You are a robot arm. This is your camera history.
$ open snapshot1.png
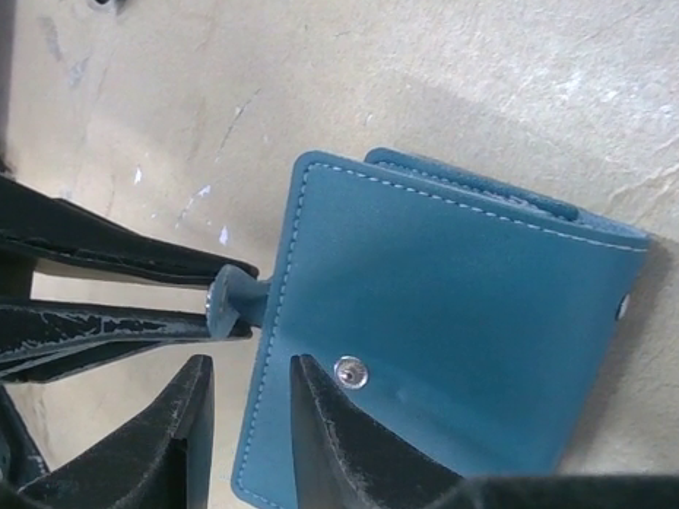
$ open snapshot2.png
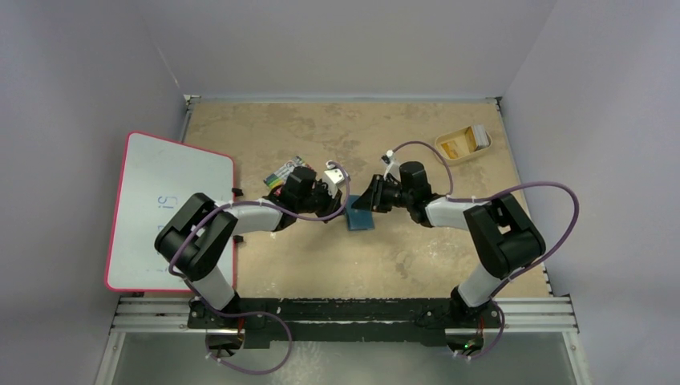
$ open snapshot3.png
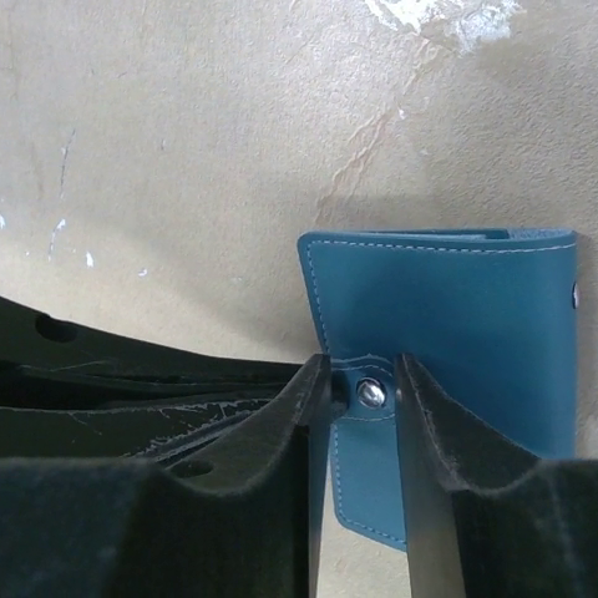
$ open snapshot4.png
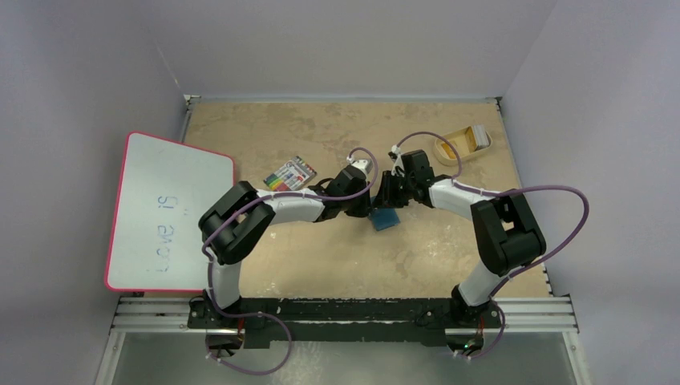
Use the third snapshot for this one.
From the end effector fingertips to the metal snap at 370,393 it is 1.3 centimeters.
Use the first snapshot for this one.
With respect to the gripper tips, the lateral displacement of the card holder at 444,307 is 4.4 centimeters right.
